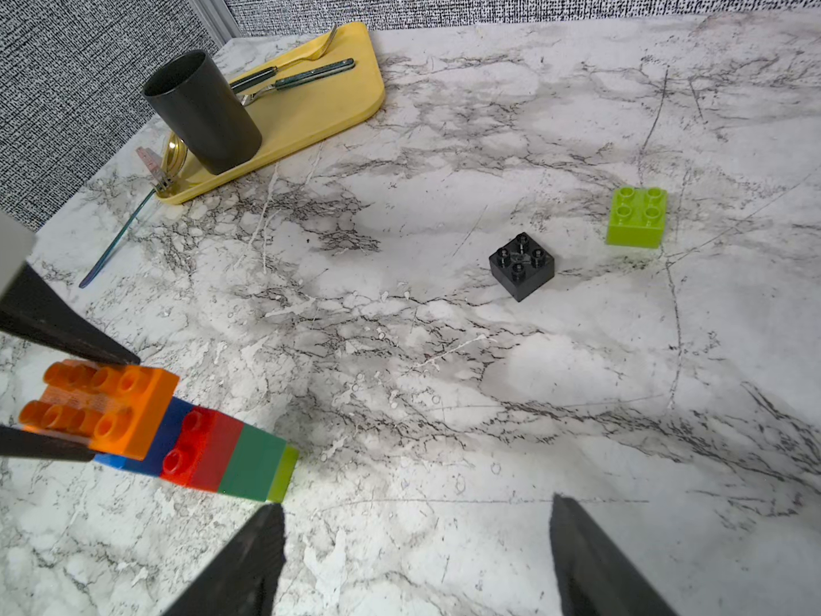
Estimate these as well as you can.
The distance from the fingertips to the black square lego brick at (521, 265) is 195 millimeters.
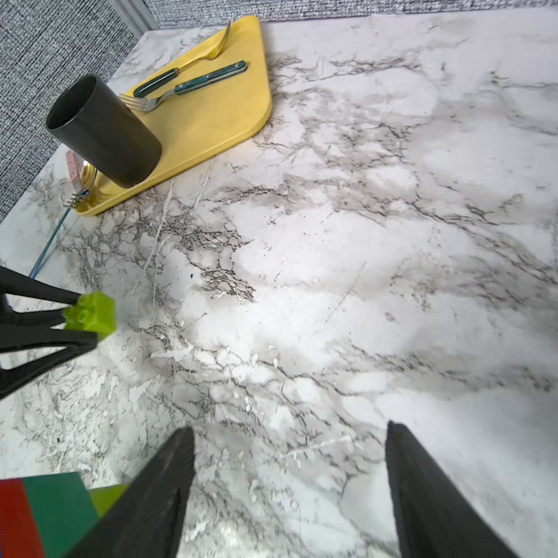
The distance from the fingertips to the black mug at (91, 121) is 381 millimeters.
